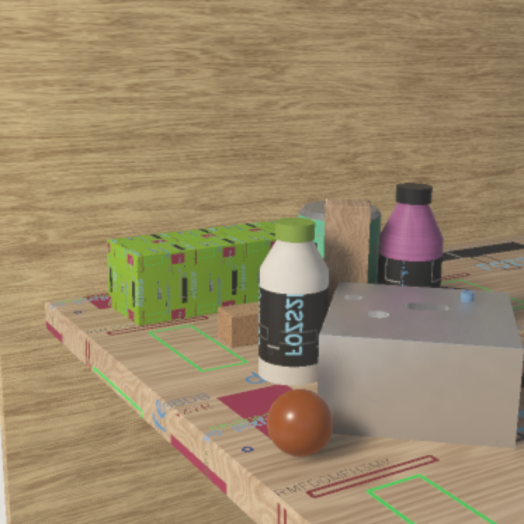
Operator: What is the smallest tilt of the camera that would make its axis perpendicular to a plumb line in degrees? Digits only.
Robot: 15
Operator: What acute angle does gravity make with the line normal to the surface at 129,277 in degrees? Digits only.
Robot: 90
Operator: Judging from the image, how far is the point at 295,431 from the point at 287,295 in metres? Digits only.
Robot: 0.14
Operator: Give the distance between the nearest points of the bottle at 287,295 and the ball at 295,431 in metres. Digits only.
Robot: 0.09
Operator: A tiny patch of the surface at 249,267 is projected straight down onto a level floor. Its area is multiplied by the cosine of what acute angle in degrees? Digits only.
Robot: 90
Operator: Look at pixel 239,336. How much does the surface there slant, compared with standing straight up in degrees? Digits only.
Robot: 0
